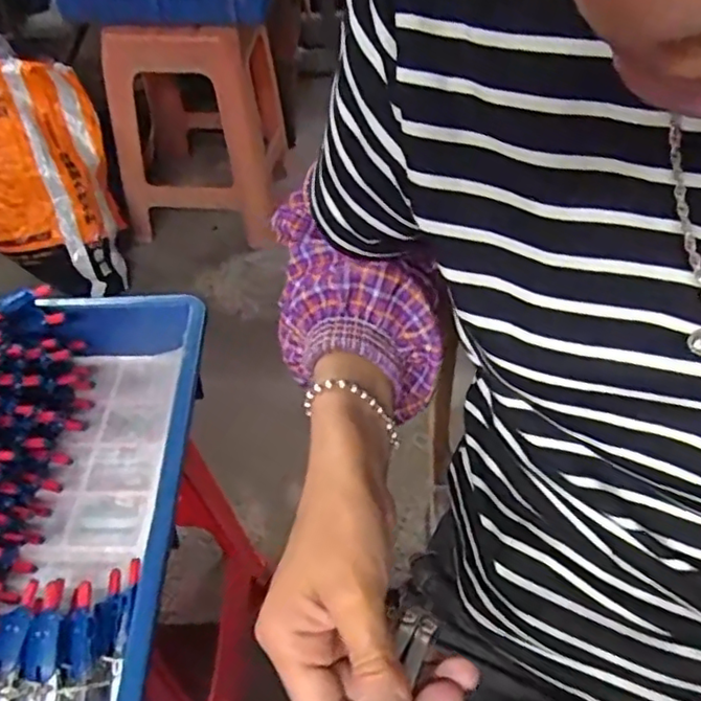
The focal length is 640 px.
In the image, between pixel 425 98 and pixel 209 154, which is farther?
pixel 209 154

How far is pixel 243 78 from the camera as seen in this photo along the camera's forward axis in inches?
50.16

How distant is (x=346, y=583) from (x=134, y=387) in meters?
0.41

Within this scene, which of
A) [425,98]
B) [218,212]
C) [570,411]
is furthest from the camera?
[218,212]

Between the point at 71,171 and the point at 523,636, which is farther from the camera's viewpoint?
the point at 71,171

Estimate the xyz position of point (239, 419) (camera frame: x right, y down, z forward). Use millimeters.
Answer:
(-211, 130, 1216)

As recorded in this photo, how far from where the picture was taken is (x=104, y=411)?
58.3cm

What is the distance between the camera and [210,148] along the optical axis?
1731 millimetres

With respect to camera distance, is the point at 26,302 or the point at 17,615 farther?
the point at 26,302

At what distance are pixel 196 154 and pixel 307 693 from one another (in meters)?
1.62

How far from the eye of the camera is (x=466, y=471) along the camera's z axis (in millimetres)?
441

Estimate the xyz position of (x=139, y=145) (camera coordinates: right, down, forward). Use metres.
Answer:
(-0.454, -0.441, 1.384)

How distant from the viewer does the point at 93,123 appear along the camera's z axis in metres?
1.28

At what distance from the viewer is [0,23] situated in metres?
2.06

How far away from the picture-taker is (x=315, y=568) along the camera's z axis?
10.48 inches

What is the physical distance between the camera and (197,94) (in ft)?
5.54

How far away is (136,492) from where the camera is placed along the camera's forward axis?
53.1 centimetres

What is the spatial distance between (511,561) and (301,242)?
235 mm

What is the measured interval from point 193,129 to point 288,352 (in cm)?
144.3

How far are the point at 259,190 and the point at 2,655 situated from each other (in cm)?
111.4

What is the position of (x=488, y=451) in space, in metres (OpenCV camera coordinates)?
(0.092, 0.067, 0.428)

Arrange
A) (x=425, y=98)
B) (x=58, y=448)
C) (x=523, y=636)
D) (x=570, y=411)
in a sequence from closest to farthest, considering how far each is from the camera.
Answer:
(x=425, y=98) < (x=570, y=411) < (x=523, y=636) < (x=58, y=448)

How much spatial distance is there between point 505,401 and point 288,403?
94.5cm
